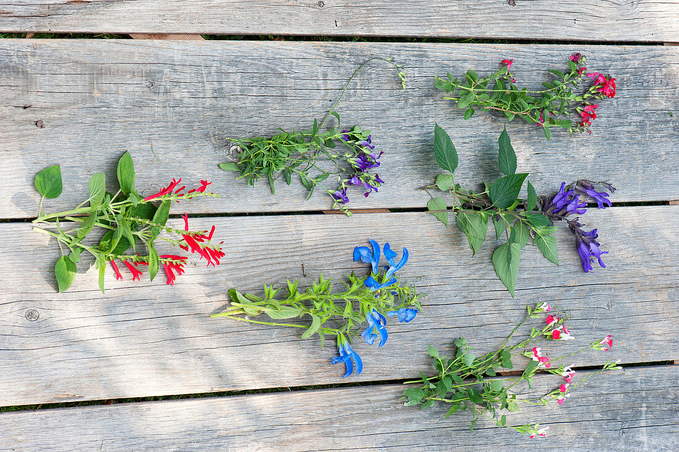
**Which is the closer of the two, the red sage sprig @ 122,227 or the spot at pixel 549,328?**
The red sage sprig @ 122,227.

**Need depth of the green leaf @ 507,263 from the camera. Roughly is fine.**
Around 21 in.

**Please tell me the depth of the spot at pixel 50,175 as seen from the camera. Roughly is fine.**
Around 19 in.

